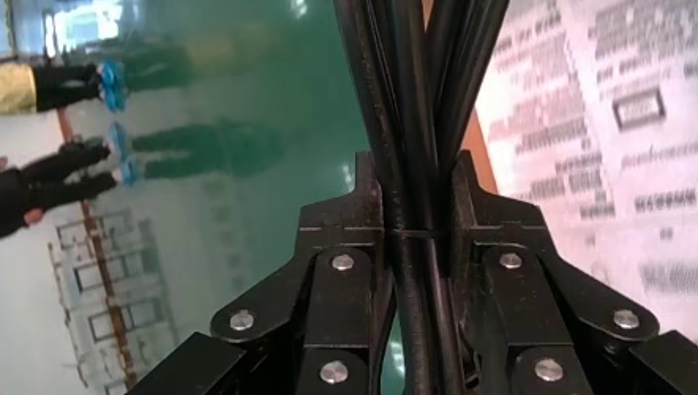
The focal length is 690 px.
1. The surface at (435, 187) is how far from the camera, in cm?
Close to 15 centimetres.
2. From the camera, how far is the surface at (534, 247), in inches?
It's about 5 inches away.
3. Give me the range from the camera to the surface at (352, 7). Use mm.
Depth: 142 millimetres.
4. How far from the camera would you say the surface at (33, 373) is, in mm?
Roughly 4602 millimetres from the viewpoint.
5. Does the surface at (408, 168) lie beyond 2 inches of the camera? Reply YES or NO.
YES
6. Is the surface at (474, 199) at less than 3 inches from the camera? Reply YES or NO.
NO
